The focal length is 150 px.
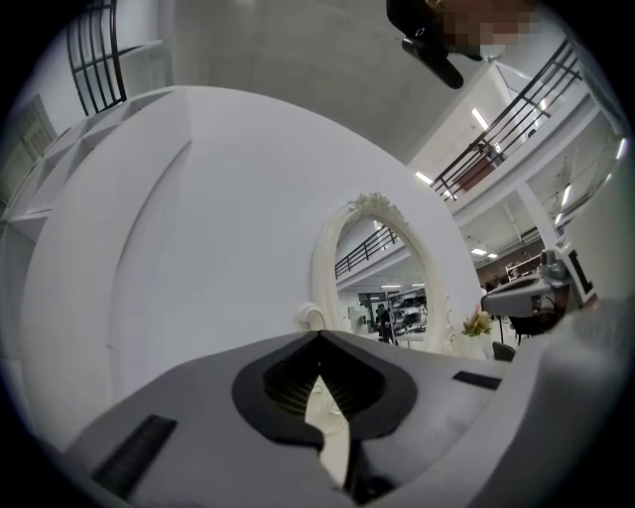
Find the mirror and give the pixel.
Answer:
(382, 288)

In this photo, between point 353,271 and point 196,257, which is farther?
point 353,271

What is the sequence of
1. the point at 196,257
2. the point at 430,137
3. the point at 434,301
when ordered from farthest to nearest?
1. the point at 430,137
2. the point at 434,301
3. the point at 196,257

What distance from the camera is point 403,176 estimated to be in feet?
3.231

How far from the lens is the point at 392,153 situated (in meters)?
3.252

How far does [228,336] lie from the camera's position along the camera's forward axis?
0.950 ft

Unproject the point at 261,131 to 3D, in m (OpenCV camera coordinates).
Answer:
(-0.306, -0.685, 0.661)

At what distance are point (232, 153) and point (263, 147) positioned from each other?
0.150 metres

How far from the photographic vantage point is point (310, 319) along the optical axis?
0.324 meters

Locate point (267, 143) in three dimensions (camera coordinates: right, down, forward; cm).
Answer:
(-24.4, -55.4, 62.1)

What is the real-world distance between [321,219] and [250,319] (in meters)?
0.379

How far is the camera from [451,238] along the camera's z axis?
33.70 inches

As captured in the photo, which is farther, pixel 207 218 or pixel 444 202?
pixel 444 202

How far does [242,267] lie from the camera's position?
365 millimetres

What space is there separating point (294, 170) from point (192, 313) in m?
0.617

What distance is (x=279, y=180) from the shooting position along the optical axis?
533 mm

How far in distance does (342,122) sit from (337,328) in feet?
12.321

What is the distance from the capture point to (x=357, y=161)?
0.815 metres
